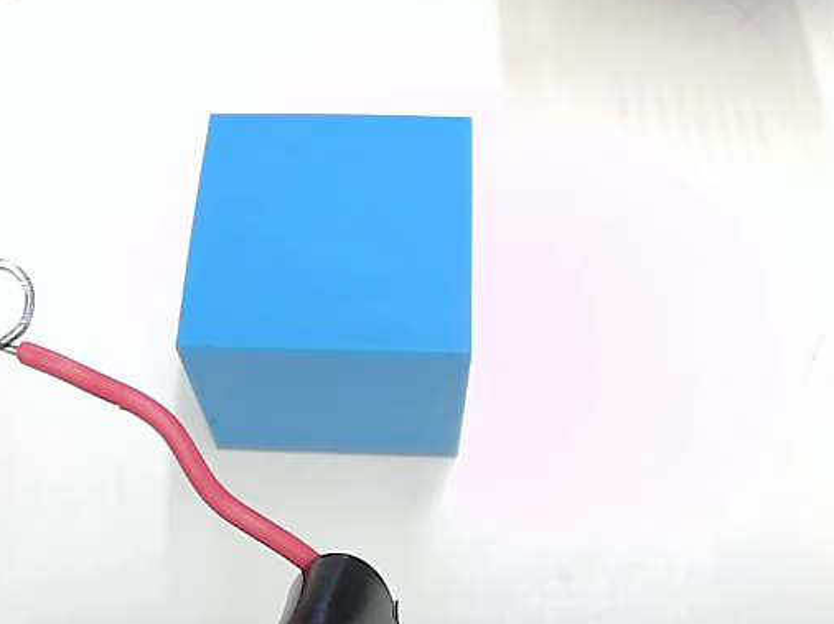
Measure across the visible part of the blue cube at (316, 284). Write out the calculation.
Physical span ≈ 5.2 cm
Opposite edges: (185, 284), (470, 284)
Apparent span = 470 - 185 = 285 px
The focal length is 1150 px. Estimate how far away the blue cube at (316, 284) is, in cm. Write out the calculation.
Distance from the camera = focal length · physical span / apparent span = 1150 · 5.2 / 285 = 21.0 cm
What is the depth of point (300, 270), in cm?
20.6
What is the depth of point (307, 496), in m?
0.25
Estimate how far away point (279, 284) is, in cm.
20.5
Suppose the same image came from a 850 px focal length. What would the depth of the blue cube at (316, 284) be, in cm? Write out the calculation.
Distance from the camera = focal length · physical span / apparent span = 850 · 5.2 / 285 = 15.5 cm
